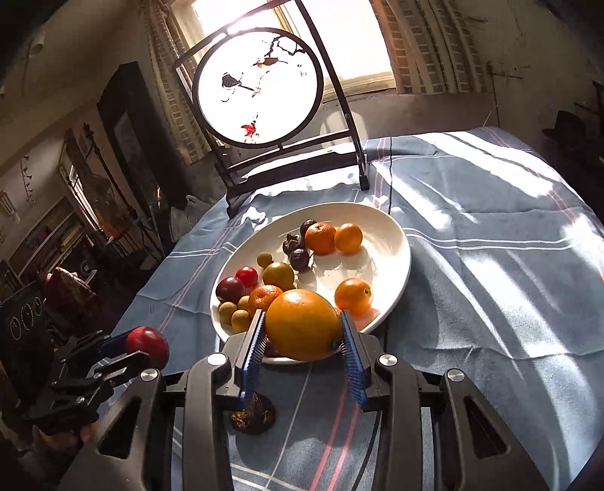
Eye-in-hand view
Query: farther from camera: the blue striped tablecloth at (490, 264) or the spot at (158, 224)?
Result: The spot at (158, 224), I'd say.
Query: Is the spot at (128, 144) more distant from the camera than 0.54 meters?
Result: yes
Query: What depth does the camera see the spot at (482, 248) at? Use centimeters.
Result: 22.5 centimeters from the camera.
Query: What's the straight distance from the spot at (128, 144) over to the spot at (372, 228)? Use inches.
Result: ~75.5 inches
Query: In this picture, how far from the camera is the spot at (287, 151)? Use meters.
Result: It's 0.494 meters away.
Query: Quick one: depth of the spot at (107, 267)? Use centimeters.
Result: The depth is 269.2 centimeters.
